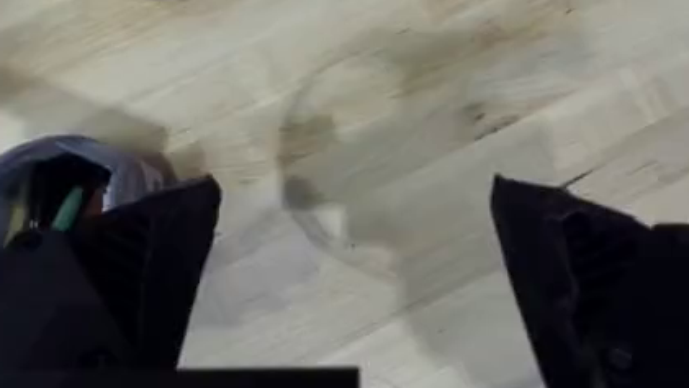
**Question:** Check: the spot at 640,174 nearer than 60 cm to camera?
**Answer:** Yes

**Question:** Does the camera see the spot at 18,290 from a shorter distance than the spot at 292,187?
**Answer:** Yes

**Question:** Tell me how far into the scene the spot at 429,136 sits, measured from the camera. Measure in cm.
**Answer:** Approximately 43.8 cm

